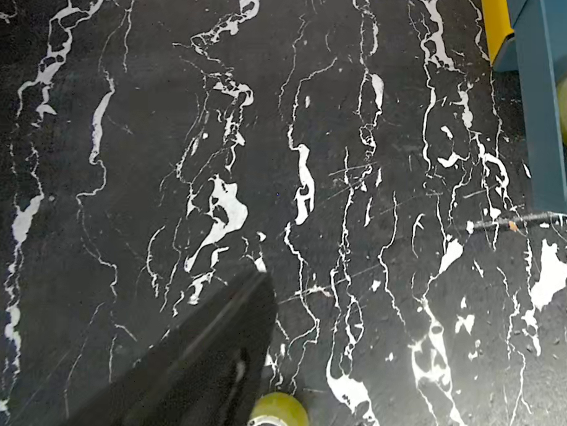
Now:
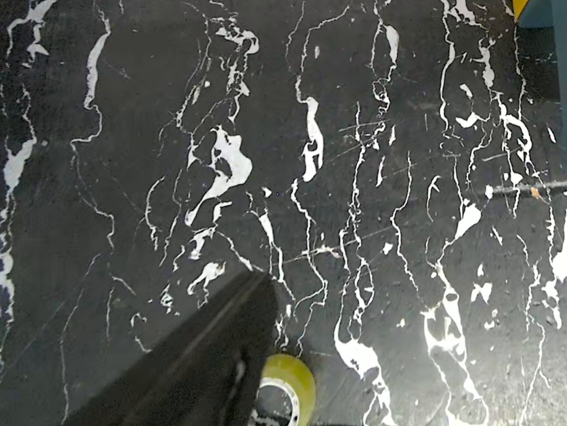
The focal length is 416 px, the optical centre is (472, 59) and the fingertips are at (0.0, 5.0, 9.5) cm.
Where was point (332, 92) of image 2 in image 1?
[322, 139]
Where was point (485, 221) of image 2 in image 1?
[467, 256]
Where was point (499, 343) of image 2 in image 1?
[483, 372]
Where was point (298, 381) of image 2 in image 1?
[292, 418]
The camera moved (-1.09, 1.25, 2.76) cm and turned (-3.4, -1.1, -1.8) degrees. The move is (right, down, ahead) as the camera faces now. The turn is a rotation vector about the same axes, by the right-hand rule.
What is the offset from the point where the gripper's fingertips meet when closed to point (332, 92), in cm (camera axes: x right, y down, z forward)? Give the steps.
Same point in image 1: (322, 139)
Lens distortion: small, but non-square pixels can throw off triangulation
Depth ≈ 29.1 cm
Right of the camera = (x − centre x) × depth ÷ focal length = (332 − 472) × 29.1 ÷ 416 = -9.8 cm
Down from the camera = (y − centre y) × depth ÷ focal length = (92 − 59) × 29.1 ÷ 416 = 2.3 cm
From the fingertips = (right, down, depth) − fingertips = (-9.8, 2.3, 29.1) − (0.0, 5.0, 9.5) = (-9.8, -2.7, 19.6) cm
Between the fingers? no
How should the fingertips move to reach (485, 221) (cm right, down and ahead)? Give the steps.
Same point in image 1: (467, 256)
Lens distortion: small
With the camera's turn undone = (467, 256) rotated by (3.4, 1.1, 1.8) degrees = (469, 226)
Parallax in x = 469 − 485 = -16 px
Pixels from centre = 469 − 472 = -3 px
Depth = (focal length × move right − pixels from centre × move ahead) ÷ parallax = (416 × (-1.09) − (-3) × 2.76) ÷ (-16) = (-453.44 − (-8.28)) ÷ (-16) = -445.16 ÷ (-16) = 27.8 cm
Right of the camera ≈ 0.9 cm
Down from the camera ≈ 10.2 cm
From the fingertips = (right, down, depth) − fingertips = (0.9, 10.2, 27.8) − (0.0, 5.0, 9.5) = (0.9, 5.2, 18.3) cm
Between the fingers? no
